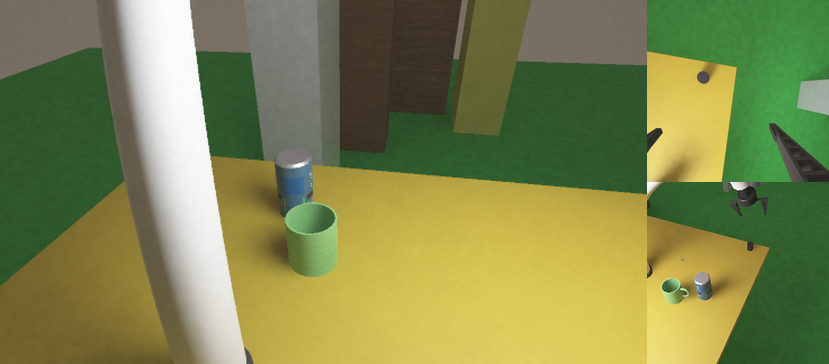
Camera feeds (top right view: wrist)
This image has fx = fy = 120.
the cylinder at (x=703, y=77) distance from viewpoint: 0.32 m
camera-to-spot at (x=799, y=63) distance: 1.49 m
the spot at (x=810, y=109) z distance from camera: 1.29 m
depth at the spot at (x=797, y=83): 1.49 m
